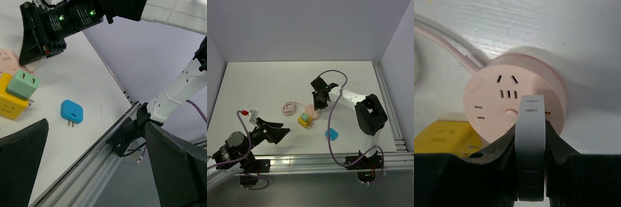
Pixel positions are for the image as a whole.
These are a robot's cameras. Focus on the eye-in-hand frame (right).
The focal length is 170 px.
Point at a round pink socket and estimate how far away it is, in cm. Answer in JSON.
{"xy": [495, 101], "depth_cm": 15.4}
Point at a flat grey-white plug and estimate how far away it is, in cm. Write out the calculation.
Position in the image: (531, 146)
Edges: (515, 148), (545, 148)
Size in the image = 545 − 515 = 30 px
Actual size ≈ 1.6 cm
Depth = focal length × actual size / size in the image = 170 × 1.6 / 30 = 9.1 cm
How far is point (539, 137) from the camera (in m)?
0.09
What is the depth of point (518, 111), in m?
0.11
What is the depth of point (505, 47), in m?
0.16
